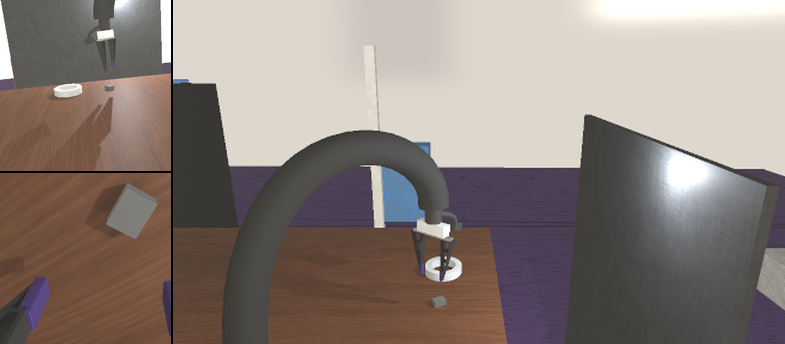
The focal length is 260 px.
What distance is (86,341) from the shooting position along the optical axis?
277mm

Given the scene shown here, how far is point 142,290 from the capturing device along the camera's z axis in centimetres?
22.9

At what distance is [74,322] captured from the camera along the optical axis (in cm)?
26.3

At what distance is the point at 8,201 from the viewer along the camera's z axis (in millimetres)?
205

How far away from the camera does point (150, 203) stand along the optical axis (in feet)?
0.56

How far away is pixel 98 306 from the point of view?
9.69 inches

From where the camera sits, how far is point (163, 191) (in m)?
0.18

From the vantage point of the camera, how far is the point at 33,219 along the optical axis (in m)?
0.21
